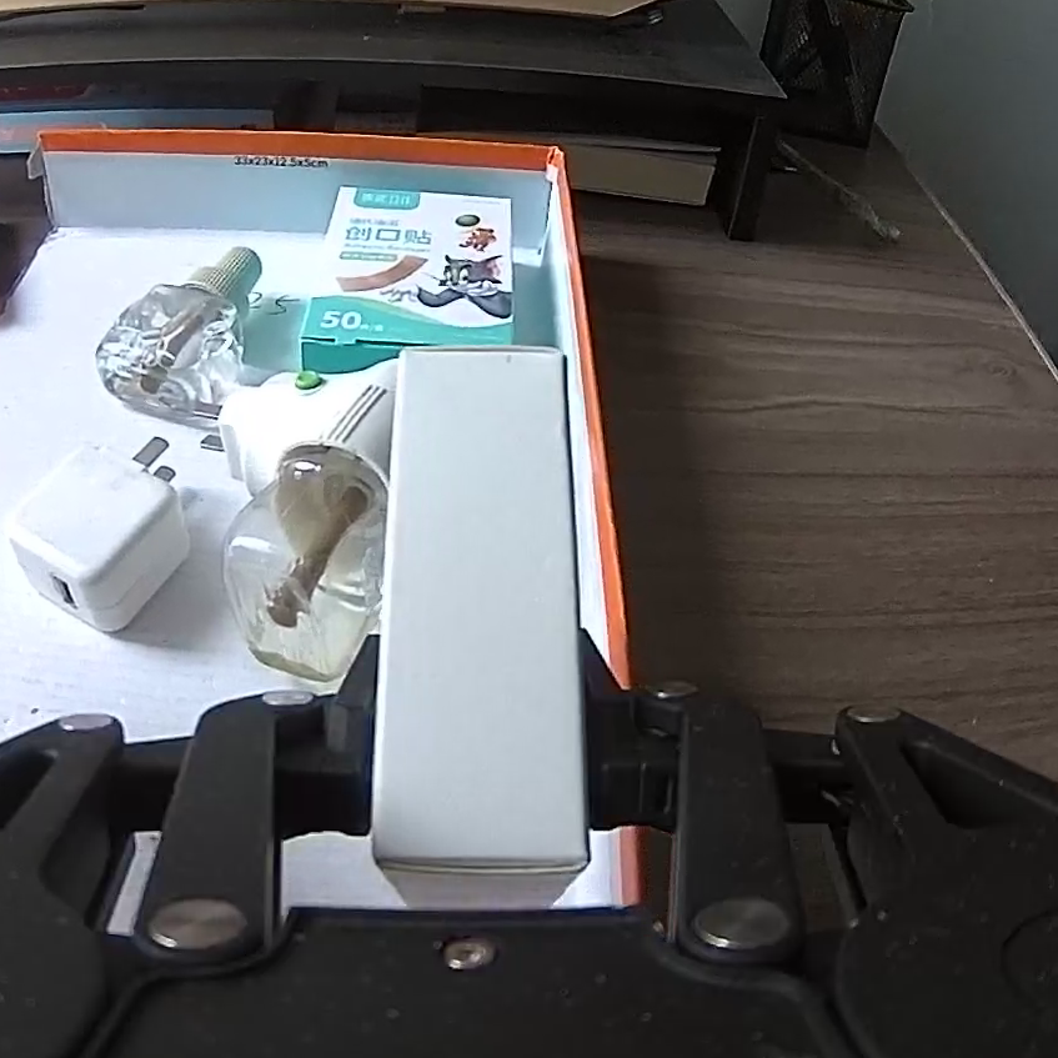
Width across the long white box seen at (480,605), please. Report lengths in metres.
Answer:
Best guess: 0.022 m.
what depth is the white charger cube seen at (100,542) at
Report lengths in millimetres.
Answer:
It's about 234 mm away.
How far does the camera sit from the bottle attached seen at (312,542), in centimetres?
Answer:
I'd estimate 22.9 cm.
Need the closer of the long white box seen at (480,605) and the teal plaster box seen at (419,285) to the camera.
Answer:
The long white box is closest.
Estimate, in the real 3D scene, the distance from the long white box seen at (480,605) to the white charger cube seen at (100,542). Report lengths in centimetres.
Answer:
Around 16.3 cm.
